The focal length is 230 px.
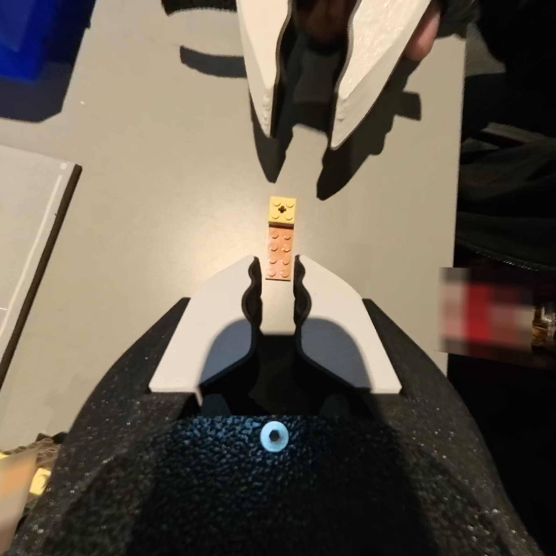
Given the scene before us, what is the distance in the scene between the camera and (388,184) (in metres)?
0.160

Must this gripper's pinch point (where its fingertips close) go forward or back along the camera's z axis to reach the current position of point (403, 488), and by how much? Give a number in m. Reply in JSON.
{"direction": "back", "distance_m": 0.101}

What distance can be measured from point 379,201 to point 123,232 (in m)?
0.166

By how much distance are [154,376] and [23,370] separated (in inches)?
4.96

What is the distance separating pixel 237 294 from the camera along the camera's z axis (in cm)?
9.5

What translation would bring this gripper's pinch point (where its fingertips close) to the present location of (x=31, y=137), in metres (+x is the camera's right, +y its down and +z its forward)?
(-0.153, -0.077, 0.002)

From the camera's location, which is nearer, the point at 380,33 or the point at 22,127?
the point at 380,33

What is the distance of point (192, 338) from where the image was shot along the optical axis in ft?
0.250

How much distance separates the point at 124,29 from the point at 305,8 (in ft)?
0.404

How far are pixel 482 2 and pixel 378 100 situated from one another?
0.112 metres

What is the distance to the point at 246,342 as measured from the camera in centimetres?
7.5

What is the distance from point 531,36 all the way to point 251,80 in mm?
237

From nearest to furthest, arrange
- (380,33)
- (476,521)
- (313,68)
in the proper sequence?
(476,521)
(380,33)
(313,68)

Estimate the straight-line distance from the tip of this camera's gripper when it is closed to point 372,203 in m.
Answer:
0.077

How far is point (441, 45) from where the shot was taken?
17.8cm

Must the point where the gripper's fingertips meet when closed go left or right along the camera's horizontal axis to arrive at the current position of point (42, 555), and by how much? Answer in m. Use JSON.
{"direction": "left", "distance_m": 0.035}

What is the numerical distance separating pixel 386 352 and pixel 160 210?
0.146 m

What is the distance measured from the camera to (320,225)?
15.3cm

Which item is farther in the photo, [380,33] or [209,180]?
[209,180]

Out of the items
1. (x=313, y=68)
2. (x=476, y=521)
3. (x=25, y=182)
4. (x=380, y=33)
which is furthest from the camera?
(x=313, y=68)

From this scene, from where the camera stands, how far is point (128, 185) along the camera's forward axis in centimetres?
14.6

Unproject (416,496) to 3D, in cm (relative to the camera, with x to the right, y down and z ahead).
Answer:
(2.5, 3.9, 4.1)

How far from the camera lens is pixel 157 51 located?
0.160 meters

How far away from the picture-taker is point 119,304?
13.7cm

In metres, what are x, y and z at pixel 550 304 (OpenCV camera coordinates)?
(0.174, 0.017, 0.149)

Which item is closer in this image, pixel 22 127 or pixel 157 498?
pixel 157 498

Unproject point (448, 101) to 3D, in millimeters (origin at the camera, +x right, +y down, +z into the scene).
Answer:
(126, -130, 172)
